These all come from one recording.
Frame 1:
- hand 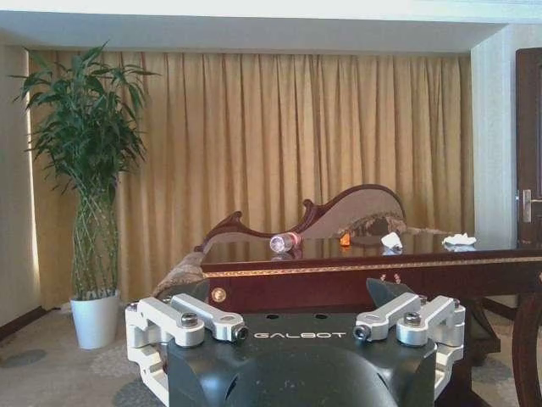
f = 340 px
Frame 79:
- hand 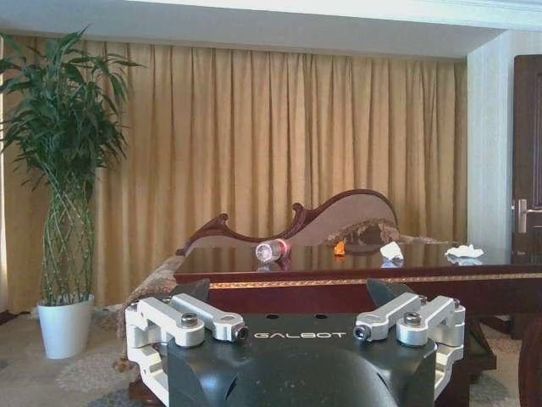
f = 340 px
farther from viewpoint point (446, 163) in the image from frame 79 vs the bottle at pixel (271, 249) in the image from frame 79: point (446, 163) in the image from frame 79
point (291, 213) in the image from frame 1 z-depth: 3.16 m
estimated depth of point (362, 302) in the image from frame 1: 1.04 m
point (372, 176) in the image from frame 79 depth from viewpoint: 3.21 m
